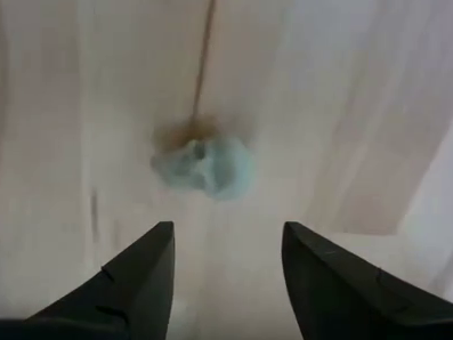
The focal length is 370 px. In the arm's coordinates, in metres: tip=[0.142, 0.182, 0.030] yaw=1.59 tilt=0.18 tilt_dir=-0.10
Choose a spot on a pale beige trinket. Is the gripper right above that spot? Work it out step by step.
Pale beige trinket: at (207, 167)
Where the gripper would land: (232, 200)
Offset right in the image ≈ -0.009 m
Offset up in the image ≈ 0.014 m
Image right, in the arm's axes = (cos(yaw), sin(yaw)) = (cos(1.59), sin(1.59)) = (-0.019, 1.000)
Image up, in the arm's axes = (-sin(yaw), cos(yaw)) = (-1.000, -0.019)
Move = offset right × image right + offset up × image up = -0.009 × (-0.019, 1.000) + 0.014 × (-1.000, -0.019) = (-0.014, -0.009) m
New position = tip + move = (0.142, 0.182) + (-0.014, -0.009) = (0.128, 0.173) m
Distance to move = √((-0.014)² + (-0.009)²) = 0.017 m
Lined up (within 0.02 m)? 0.017 < 0.02, so yes
